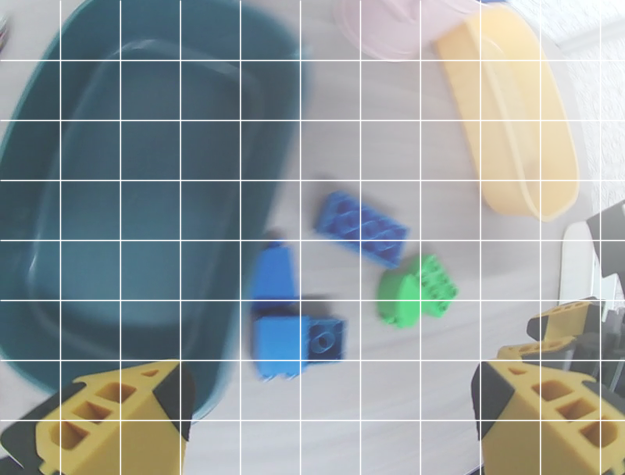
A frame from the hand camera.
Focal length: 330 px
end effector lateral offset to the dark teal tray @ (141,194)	0.118m left.
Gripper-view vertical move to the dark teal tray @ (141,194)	Up.
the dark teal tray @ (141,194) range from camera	0.187m.
